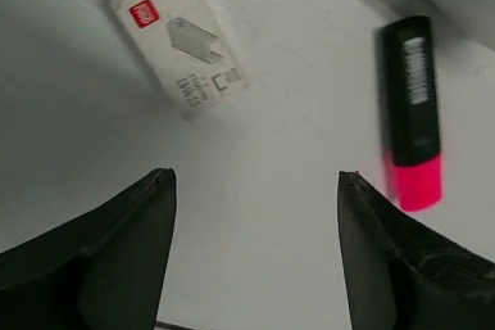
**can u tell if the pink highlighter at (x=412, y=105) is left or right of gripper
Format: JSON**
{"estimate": "right"}

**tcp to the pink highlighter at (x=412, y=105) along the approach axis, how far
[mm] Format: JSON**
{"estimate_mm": 77}

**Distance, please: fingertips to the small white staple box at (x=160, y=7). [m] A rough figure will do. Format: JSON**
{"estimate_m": 0.07}

